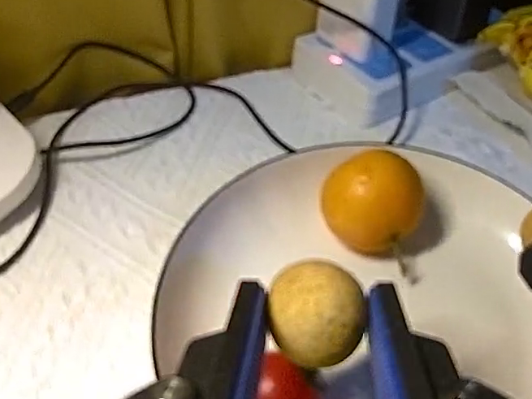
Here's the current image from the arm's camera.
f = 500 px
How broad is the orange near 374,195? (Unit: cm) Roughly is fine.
4 centimeters
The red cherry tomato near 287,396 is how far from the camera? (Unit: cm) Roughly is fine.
14 centimeters
